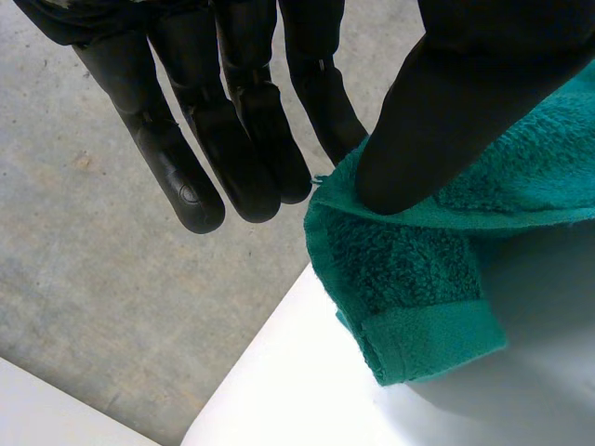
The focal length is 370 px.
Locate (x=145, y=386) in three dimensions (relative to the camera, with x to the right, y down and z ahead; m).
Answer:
(-0.265, 0.277, 0.628)

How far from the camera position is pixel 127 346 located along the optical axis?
618mm

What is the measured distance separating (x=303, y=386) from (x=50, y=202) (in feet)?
1.600

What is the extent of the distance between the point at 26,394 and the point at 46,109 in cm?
43.4

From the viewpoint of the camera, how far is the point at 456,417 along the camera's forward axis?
23.2cm

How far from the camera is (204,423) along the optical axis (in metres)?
0.592

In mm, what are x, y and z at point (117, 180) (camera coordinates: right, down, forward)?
(-299, -75, 601)

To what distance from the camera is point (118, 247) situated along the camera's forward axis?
60.6 centimetres

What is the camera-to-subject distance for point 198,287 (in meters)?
0.642

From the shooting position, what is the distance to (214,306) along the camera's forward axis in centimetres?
65.0

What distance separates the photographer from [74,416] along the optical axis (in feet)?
1.816

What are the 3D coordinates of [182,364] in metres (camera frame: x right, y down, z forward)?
(-0.204, 0.245, 0.642)

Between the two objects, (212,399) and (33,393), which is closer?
(33,393)

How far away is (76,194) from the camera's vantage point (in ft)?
1.926

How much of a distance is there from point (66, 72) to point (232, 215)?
0.347 meters

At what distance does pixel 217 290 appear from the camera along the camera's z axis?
25.61 inches

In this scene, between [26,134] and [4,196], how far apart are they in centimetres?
10.3

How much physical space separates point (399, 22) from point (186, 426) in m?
0.862

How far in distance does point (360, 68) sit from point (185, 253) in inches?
18.73
